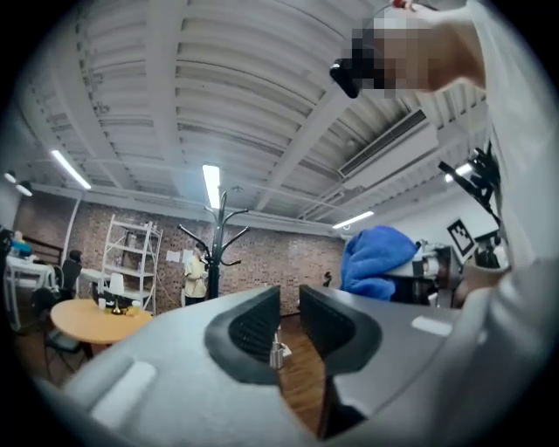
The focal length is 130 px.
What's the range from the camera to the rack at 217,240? 0.59 m
